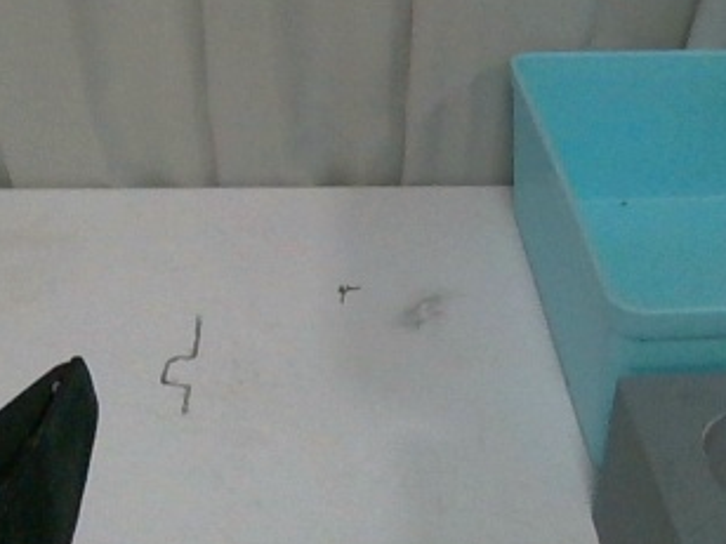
I'm trying to figure out how much farther back point 373,203 is than point 517,516. Any idea?
A) 19 cm
B) 34 cm
C) 111 cm
D) 62 cm
Answer: A
Depth estimate for point 189,297, please.
A) 53 cm
B) 37 cm
Answer: A
Need depth of point 562,151 from the camera.
A) 57 cm
B) 103 cm
C) 32 cm
Answer: A
how far between point 562,151 and point 161,29
A) 46 cm
B) 25 cm
Answer: B
How far back from the lens is point 161,29?
A) 164 cm
B) 31 cm
C) 54 cm
D) 94 cm
Answer: C
Camera distance of point 449,128?
A) 13 cm
B) 27 cm
C) 124 cm
D) 58 cm
Answer: D
distance point 373,203 and point 15,137
A) 106 cm
B) 23 cm
C) 11 cm
D) 49 cm
Answer: B
In this picture, how far from the camera is point 15,137?
A) 59 cm
B) 107 cm
Answer: A
